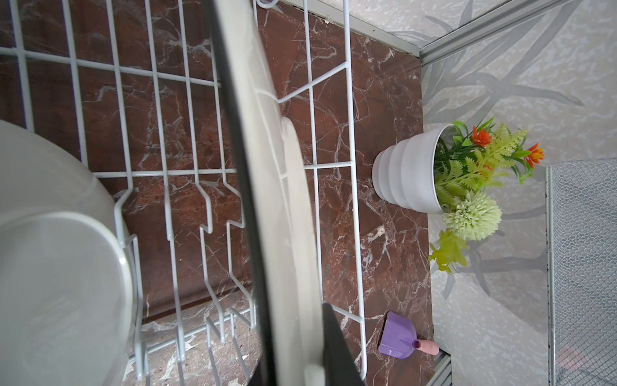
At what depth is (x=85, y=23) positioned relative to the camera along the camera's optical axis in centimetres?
18.2

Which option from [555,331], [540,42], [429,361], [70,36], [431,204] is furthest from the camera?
[429,361]

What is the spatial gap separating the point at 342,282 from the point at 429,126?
1.452 feet

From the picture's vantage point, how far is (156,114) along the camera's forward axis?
21.0 cm

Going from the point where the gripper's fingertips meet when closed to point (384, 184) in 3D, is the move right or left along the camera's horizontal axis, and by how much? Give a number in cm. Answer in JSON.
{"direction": "right", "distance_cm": 13.0}

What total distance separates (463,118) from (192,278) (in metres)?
0.60

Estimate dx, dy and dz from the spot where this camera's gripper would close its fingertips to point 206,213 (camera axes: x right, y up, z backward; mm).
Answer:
(-110, 29, -142)

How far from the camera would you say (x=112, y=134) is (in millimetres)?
192

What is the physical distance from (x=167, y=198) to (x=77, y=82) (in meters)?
0.11

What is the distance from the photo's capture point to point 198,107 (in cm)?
23.1

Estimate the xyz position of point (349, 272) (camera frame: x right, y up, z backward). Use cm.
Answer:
(7.0, -12.6, -36.4)

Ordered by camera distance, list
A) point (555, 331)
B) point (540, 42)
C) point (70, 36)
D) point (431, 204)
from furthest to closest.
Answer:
1. point (540, 42)
2. point (555, 331)
3. point (431, 204)
4. point (70, 36)

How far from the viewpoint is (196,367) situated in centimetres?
23.3

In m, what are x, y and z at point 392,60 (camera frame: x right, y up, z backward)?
(0.168, 0.243, -0.427)

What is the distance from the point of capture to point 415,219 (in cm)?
48.1

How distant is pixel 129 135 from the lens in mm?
198

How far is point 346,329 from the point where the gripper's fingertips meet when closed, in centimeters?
32.0

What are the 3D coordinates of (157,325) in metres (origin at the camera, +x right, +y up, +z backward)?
(-0.147, -0.122, -0.212)

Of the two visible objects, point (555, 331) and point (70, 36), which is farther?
point (555, 331)

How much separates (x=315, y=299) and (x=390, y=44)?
51.6 centimetres

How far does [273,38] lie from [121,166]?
0.731 feet

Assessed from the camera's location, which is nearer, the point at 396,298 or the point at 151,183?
the point at 151,183

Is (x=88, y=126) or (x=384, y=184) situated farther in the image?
(x=384, y=184)

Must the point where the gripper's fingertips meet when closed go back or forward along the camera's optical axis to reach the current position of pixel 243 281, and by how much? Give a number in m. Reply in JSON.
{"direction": "forward", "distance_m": 0.166}

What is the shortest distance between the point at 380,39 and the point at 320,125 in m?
0.24

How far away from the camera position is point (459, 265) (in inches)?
21.27

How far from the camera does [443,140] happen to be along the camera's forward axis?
0.31 m
